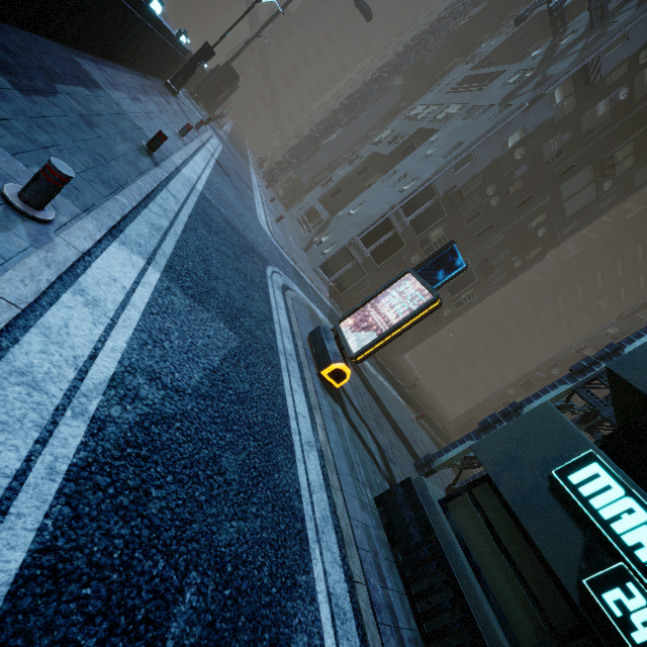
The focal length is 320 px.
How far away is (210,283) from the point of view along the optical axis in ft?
20.0

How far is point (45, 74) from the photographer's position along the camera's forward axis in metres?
5.81

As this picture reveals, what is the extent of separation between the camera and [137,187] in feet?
19.7

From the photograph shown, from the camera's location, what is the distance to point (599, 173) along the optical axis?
67.5ft

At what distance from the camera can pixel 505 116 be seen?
17531 millimetres

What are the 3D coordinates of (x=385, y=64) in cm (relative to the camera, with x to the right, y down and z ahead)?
(628, -2618, 3266)

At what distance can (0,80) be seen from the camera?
4.48 meters

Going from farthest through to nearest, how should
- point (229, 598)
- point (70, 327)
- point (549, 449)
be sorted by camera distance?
1. point (549, 449)
2. point (70, 327)
3. point (229, 598)

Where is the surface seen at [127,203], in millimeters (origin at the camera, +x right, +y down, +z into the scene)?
(-3198, -1959, 5289)

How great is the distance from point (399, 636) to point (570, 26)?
29.8m

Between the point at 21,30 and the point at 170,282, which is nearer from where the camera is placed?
the point at 170,282

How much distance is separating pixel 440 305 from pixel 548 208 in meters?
19.6

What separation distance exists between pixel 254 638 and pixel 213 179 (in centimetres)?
1306

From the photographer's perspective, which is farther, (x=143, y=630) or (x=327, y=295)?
(x=327, y=295)

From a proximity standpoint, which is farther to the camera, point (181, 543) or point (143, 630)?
point (181, 543)

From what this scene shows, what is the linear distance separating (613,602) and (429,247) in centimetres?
2137

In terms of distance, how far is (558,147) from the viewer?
818 inches

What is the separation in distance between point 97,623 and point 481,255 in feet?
80.1

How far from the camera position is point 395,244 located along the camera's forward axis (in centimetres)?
2045

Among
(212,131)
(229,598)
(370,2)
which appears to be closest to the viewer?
(229,598)

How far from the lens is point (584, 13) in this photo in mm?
19250

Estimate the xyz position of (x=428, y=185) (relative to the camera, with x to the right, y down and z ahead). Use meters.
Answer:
(5.93, -7.82, 18.34)

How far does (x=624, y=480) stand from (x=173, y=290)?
22.0 feet
